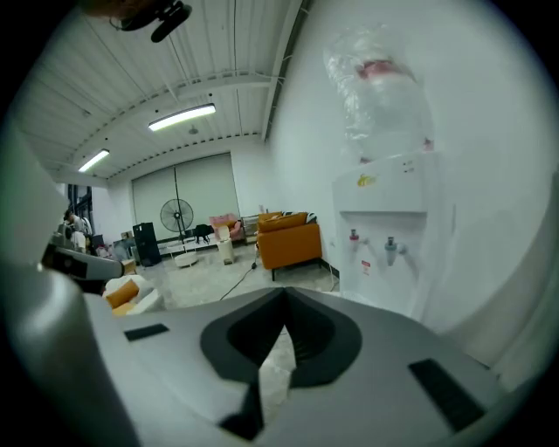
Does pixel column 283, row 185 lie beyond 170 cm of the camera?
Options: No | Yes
Yes
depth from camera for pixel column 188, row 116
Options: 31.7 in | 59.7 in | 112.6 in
59.7 in
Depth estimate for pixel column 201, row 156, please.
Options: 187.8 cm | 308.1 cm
308.1 cm
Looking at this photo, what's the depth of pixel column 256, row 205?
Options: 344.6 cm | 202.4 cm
344.6 cm
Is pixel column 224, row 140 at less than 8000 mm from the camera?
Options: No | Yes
Yes
